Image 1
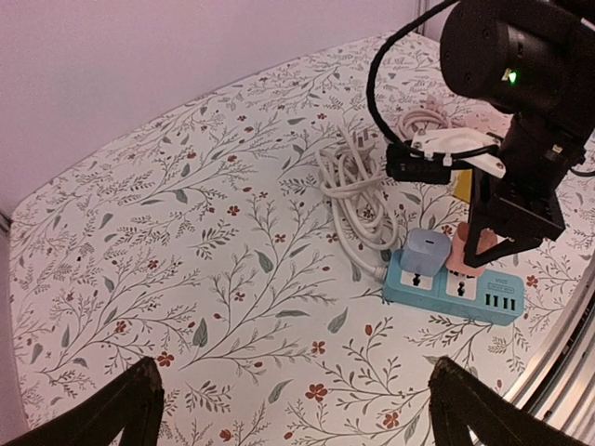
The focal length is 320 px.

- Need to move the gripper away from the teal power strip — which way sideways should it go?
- Left
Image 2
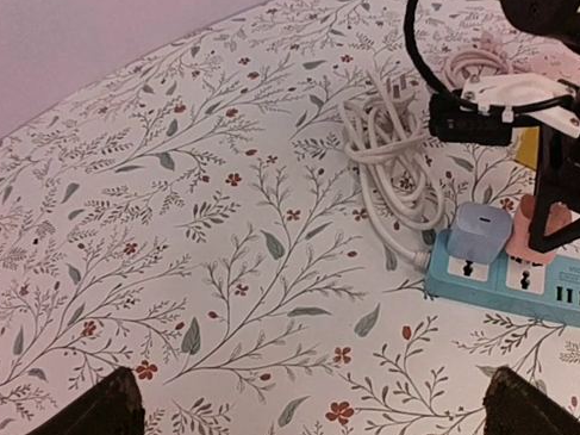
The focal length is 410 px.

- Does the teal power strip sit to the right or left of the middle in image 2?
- Right
